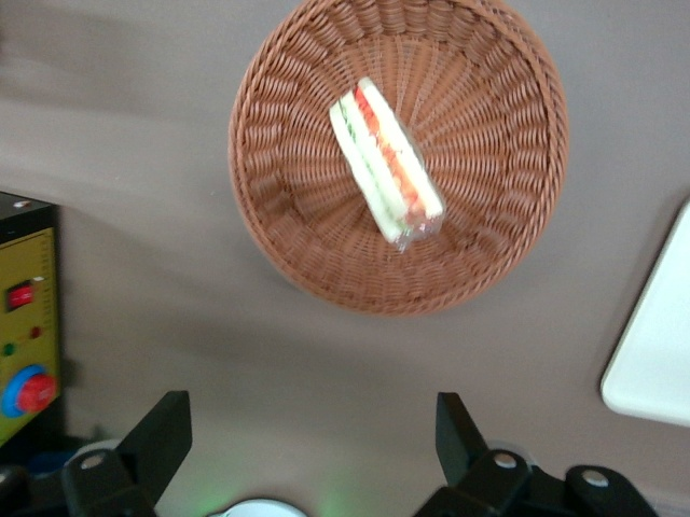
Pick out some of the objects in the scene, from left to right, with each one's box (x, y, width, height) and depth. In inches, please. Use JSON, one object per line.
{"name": "yellow control box", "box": [0, 194, 60, 252], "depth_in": 17.7}
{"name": "brown wicker basket", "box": [229, 0, 339, 316], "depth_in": 14.8}
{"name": "wrapped sandwich", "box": [330, 78, 115, 172], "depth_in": 12.1}
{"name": "white plastic tray", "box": [602, 202, 88, 225], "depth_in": 18.6}

